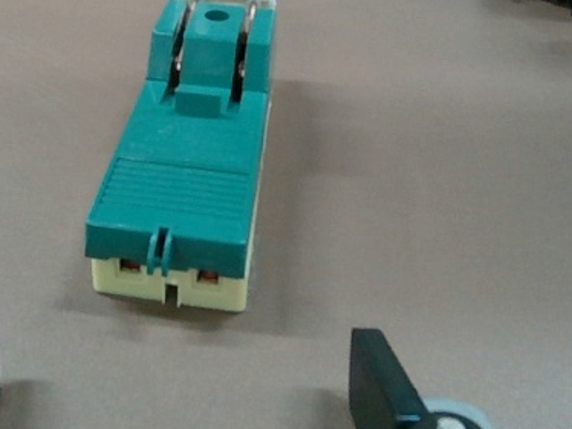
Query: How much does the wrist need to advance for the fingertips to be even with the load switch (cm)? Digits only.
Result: 1.9
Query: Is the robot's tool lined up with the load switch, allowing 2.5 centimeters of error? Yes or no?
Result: no
